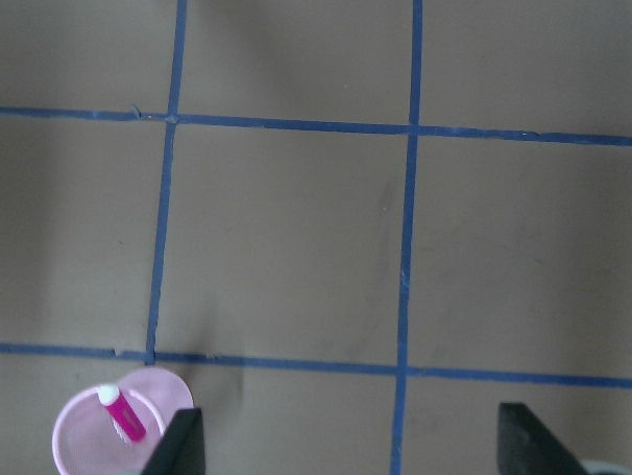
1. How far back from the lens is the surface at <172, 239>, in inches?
Approximately 18.9in.
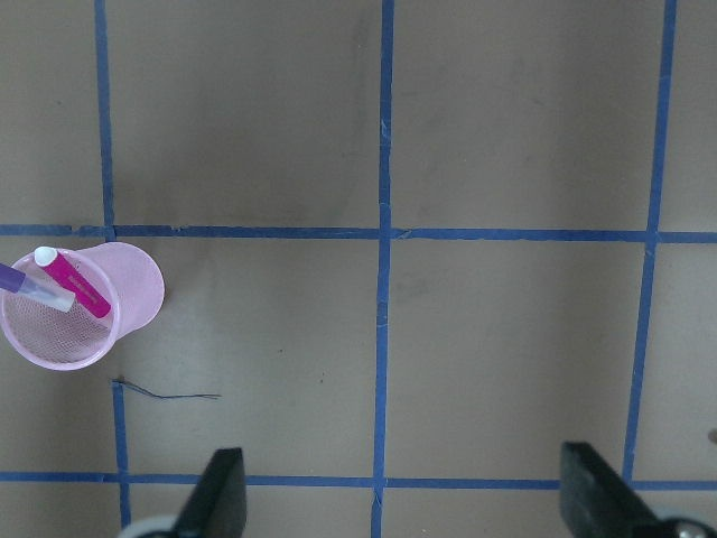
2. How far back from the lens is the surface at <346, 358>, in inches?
Approximately 19.0in.
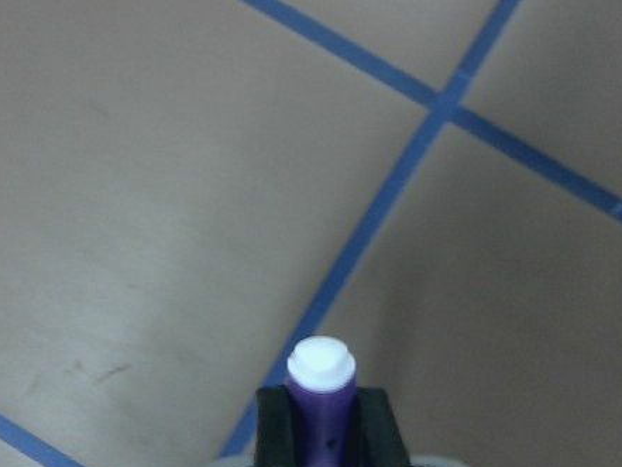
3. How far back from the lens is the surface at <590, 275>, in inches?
Approximately 13.7in.
